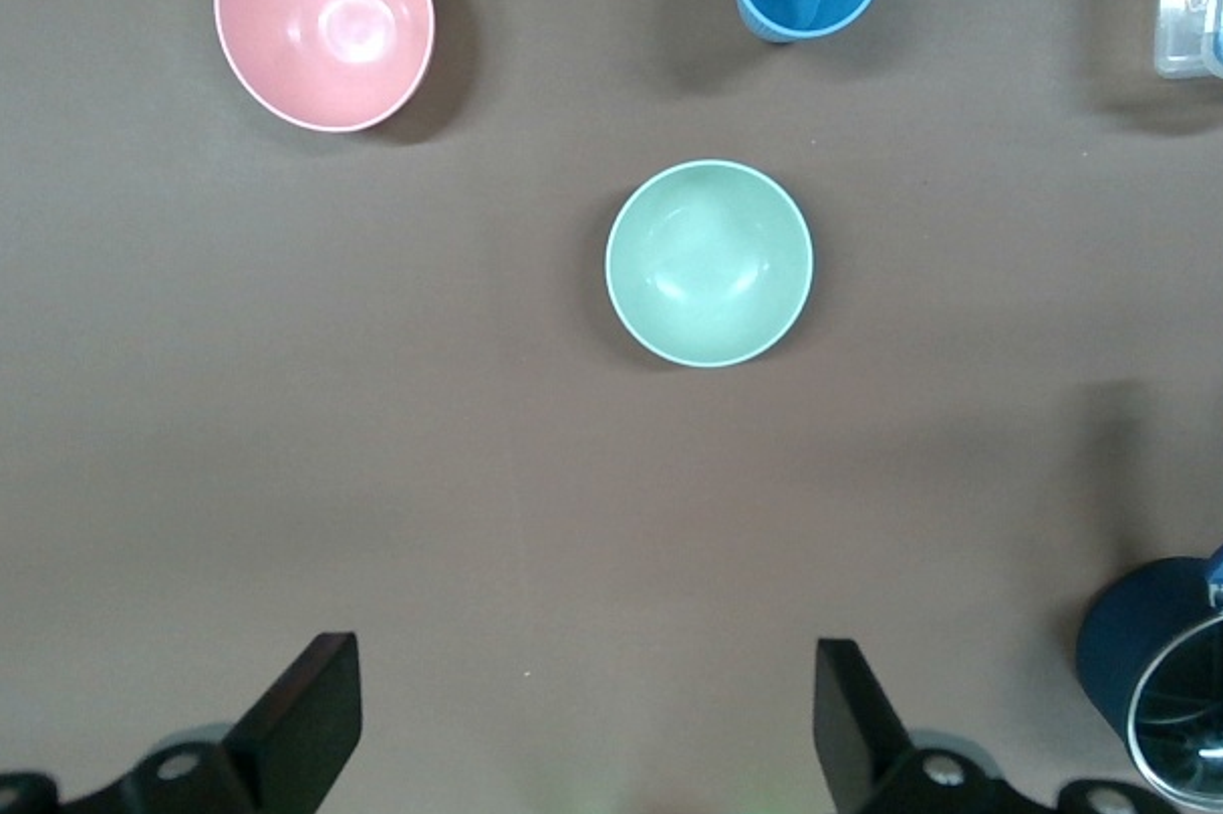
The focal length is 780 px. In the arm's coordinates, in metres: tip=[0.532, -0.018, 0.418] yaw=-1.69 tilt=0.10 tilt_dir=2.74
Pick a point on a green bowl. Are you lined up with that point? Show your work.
Green bowl: pixel (710, 262)
Spot straight below the gripper: (640, 339)
Gap right in the picture ≈ 0.050 m
Gap up in the picture ≈ 0.049 m
Picture right, in the arm's axes = (cos(yaw), sin(yaw)) = (cos(-1.69), sin(-1.69)) = (-0.119, -0.993)
Picture up, in the arm's axes = (-sin(yaw), cos(yaw)) = (0.993, -0.119)
Move = gap right * picture right + gap up * picture up = 0.050 * (-0.119, -0.993) + 0.049 * (0.993, -0.119) = (0.043, -0.055) m
New position = tip + move = (0.532, -0.018) + (0.043, -0.055) = (0.575, -0.073) m
Distance to move = sqrt(0.043^2 + (-0.055)^2) = 0.070 m
Lined up (within 0.02 m)? 0.070 >= 0.02, so no
